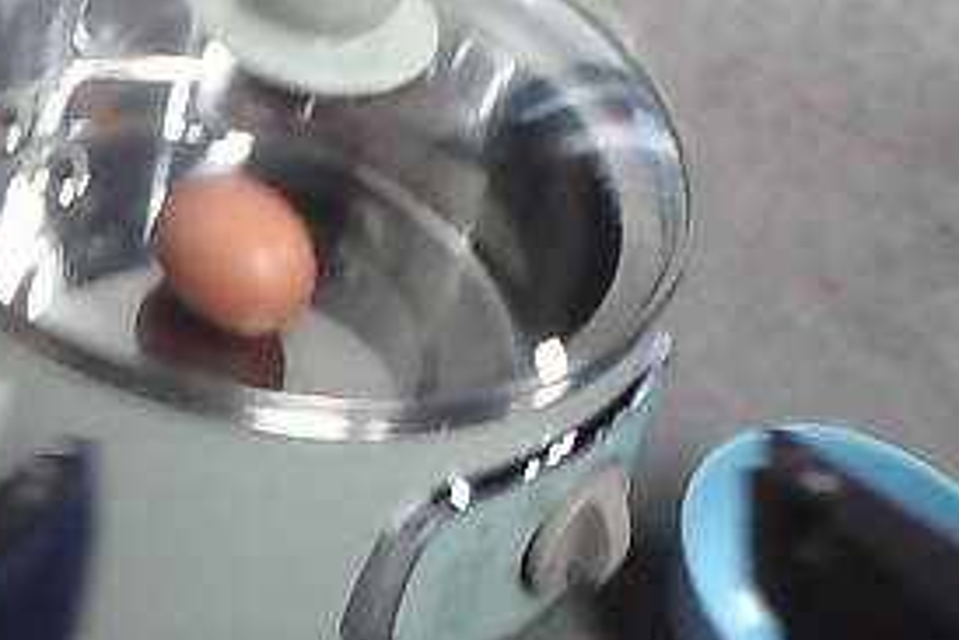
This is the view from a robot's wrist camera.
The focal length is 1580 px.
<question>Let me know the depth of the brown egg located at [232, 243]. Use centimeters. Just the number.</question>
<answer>48.4</answer>
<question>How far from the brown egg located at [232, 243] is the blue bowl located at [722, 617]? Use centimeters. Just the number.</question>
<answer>18.9</answer>
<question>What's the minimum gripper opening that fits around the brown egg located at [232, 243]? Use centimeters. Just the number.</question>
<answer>4.7</answer>
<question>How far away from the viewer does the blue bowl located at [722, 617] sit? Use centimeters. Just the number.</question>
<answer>48.7</answer>
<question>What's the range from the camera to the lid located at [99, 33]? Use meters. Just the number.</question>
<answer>0.487</answer>
